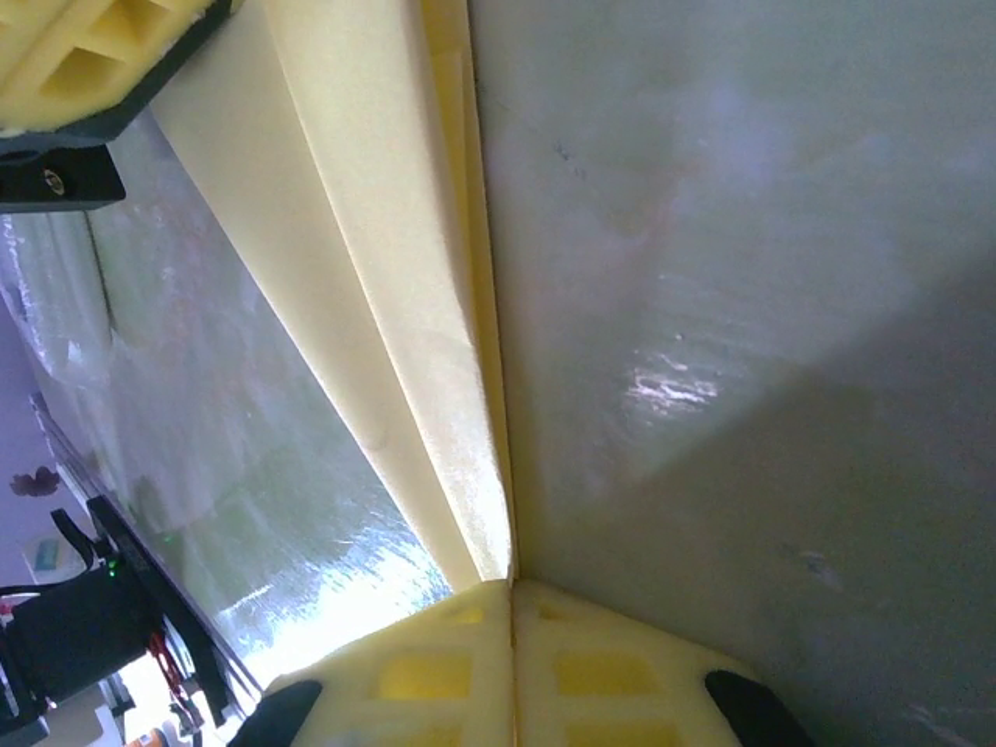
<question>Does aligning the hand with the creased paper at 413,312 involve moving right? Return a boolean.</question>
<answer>false</answer>
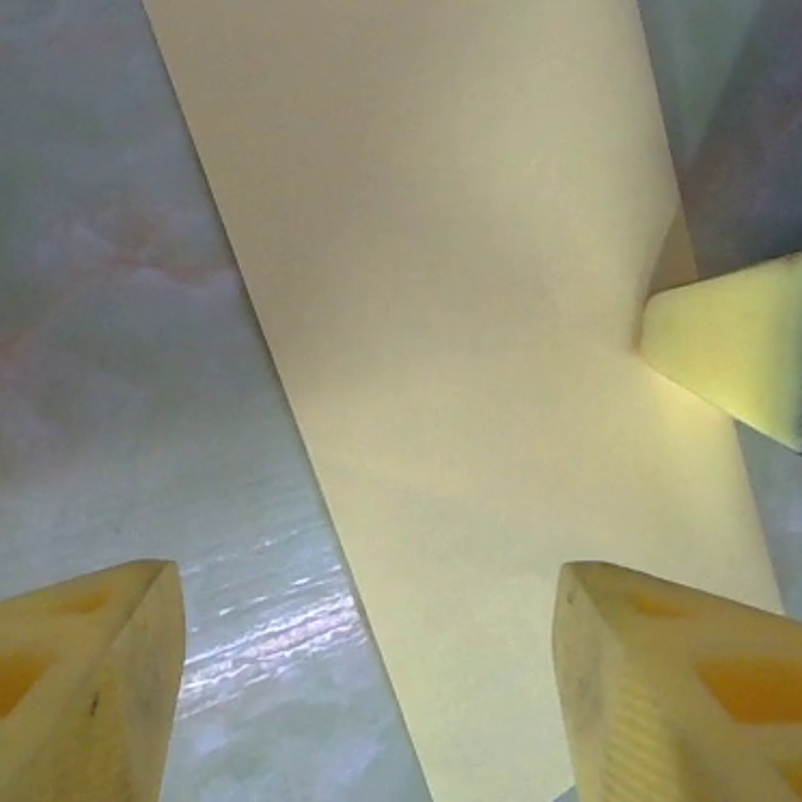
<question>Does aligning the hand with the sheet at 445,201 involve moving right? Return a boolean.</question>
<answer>true</answer>
